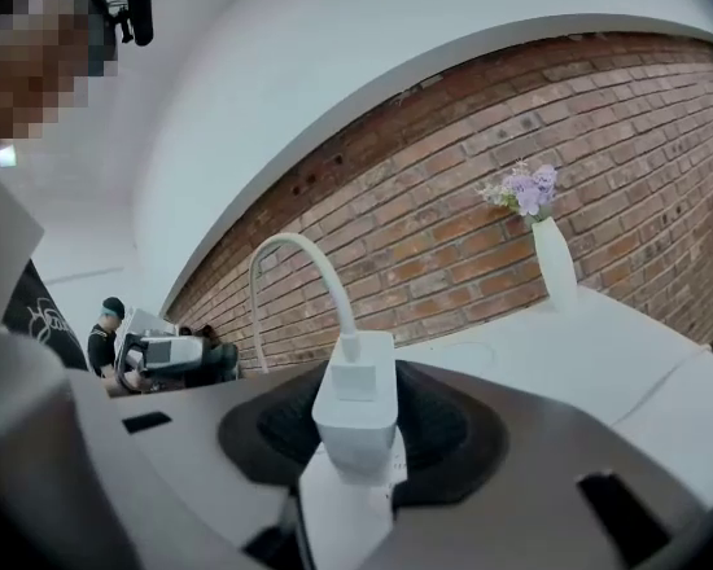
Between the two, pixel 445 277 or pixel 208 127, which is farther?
pixel 208 127

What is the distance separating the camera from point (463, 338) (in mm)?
479

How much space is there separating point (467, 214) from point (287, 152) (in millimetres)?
549

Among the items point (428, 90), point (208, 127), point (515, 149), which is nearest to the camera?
point (515, 149)

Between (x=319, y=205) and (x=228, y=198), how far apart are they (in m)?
0.353

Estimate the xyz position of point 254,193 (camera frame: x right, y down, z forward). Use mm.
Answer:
(-380, -331, 634)

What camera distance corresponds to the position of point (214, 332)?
119.3cm

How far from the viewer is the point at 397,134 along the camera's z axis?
466 mm

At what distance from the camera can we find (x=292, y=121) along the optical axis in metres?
0.437

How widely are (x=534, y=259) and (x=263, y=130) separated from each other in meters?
0.883

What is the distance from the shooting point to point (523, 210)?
29.5 cm

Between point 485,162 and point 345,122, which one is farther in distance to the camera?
point 345,122

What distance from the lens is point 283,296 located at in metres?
0.794

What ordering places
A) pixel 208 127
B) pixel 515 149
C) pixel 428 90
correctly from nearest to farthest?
pixel 515 149
pixel 428 90
pixel 208 127

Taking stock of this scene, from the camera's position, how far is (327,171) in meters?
0.583

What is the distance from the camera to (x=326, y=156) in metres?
0.571

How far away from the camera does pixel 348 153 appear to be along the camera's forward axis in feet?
1.770

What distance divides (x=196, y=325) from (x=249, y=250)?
1.079 metres

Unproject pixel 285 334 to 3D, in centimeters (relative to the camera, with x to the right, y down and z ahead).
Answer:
(-31.2, 22.4, 84.3)

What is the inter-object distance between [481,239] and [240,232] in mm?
966

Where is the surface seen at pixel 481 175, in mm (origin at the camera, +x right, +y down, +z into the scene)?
(327, -280, 408)

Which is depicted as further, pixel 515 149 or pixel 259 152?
pixel 259 152

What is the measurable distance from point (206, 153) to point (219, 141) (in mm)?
115
